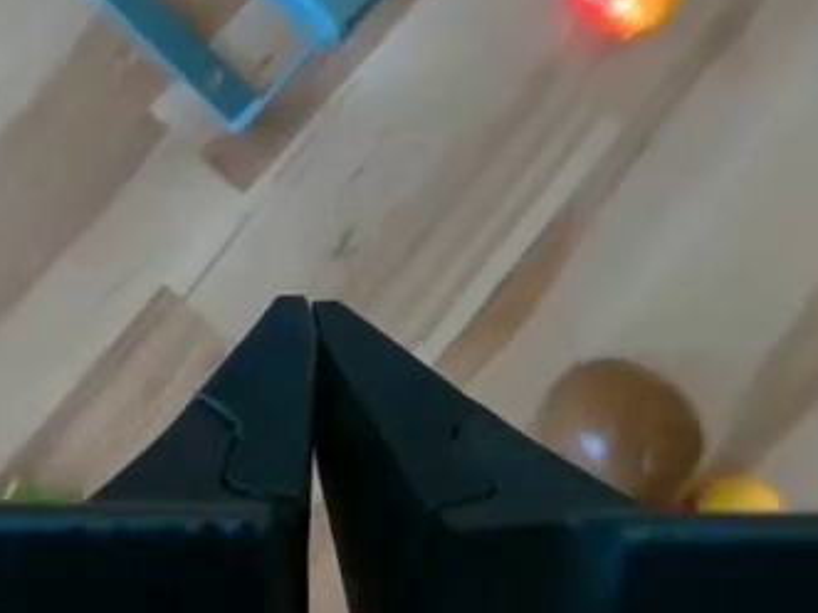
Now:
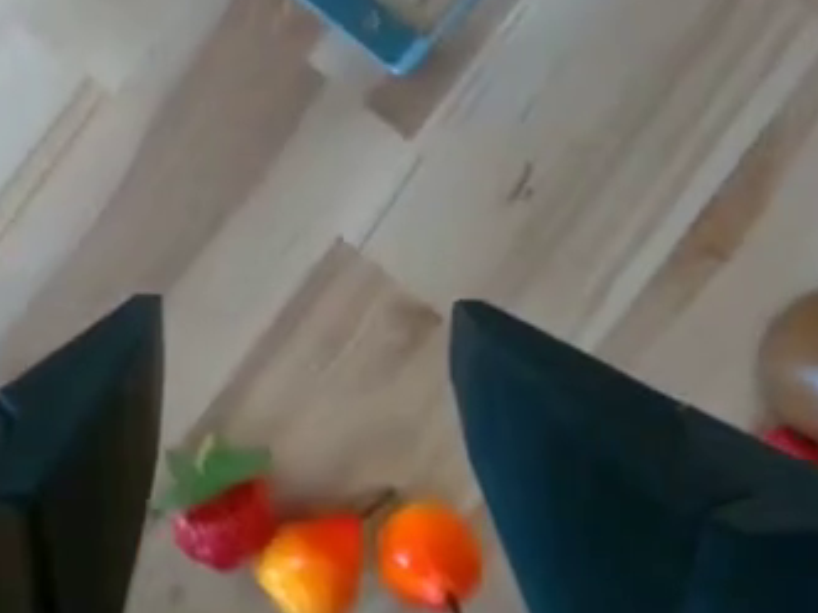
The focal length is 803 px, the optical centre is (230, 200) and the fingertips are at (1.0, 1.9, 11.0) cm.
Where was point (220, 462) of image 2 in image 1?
[28, 497]
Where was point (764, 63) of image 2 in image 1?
[562, 152]
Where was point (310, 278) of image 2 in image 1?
[133, 324]
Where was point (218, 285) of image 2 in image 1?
[43, 325]
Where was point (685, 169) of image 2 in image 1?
[490, 242]
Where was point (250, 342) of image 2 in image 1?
[69, 386]
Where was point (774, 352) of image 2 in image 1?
[553, 413]
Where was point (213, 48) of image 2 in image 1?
[57, 87]
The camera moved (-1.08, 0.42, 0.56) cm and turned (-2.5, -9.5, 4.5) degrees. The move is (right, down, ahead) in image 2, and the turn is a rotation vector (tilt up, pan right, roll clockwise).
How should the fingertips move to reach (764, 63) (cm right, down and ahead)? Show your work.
Same point in image 1: (562, 152)
Lens distortion: small, but there's too little parallax to triangulate reliably
Depth by eye ≈ 26.0 cm
Right of the camera ≈ 17.5 cm
Down from the camera ≈ -4.5 cm
From the fingertips = (right, down, depth) - fingertips = (17.5, -4.5, 26.0) - (1.0, 1.9, 11.0) = (16.5, -6.4, 15.0) cm
Would the fingertips close on that exact spot? no
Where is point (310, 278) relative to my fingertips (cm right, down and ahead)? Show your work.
Same point in image 1: (133, 324)
Lens distortion: small
Corrected for the turn = (133, 324) rotated by (2.5, 9.5, -4.5) degrees = (275, 290)
Parallax in x = 275 - 310 = -35 px
Pixels from centre = 275 - 230 = 45 px
Depth = (focal length · move right - pixels from centre · move ahead) / parallax = (803 · (-1.08) - 45 · 0.56) / (-35) = (-867.24 - 25.2) / (-35) = -892.44 / (-35) = 25.5 cm
Right of the camera = (x - centre x) · depth / focal length = (310 - 230) · 25.5 / 803 = 2.5 cm
Down from the camera = (y - centre y) · depth / focal length = (278 - 200) · 25.5 / 803 = 2.5 cm
From the fingertips = (right, down, depth) - fingertips = (2.5, 2.5, 25.5) - (1.0, 1.9, 11.0) = (1.5, 0.6, 14.5) cm
Would the fingertips close on that exact spot? no
